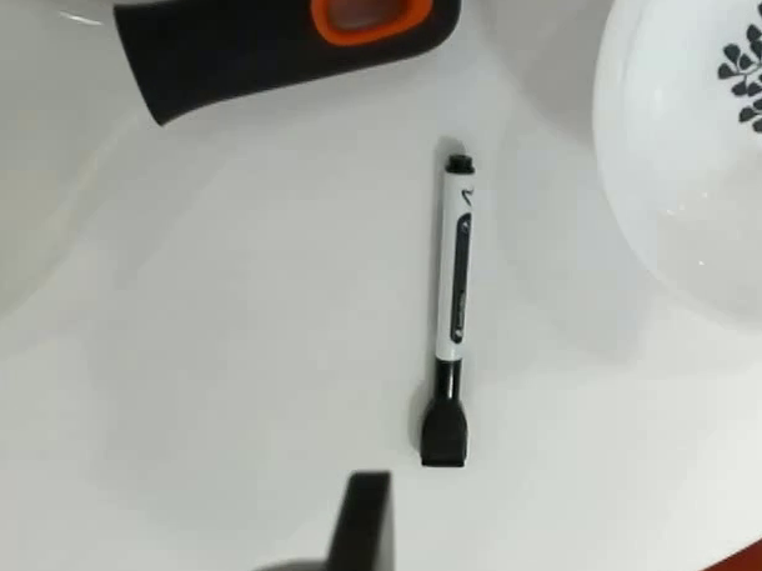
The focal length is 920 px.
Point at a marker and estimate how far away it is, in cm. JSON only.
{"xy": [442, 439], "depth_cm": 36.5}
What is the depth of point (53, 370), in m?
0.347
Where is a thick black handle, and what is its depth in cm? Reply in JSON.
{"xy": [242, 39], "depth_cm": 27.1}
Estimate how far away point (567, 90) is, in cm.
31.3
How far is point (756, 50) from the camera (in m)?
0.305
